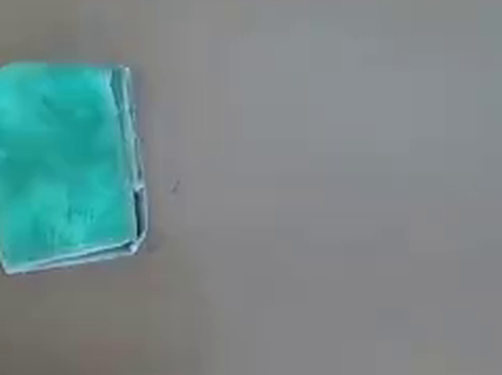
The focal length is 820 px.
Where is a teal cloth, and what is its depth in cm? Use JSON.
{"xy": [51, 127], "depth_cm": 59.1}
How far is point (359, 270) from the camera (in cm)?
61.1
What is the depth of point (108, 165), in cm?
59.8
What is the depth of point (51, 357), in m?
0.635
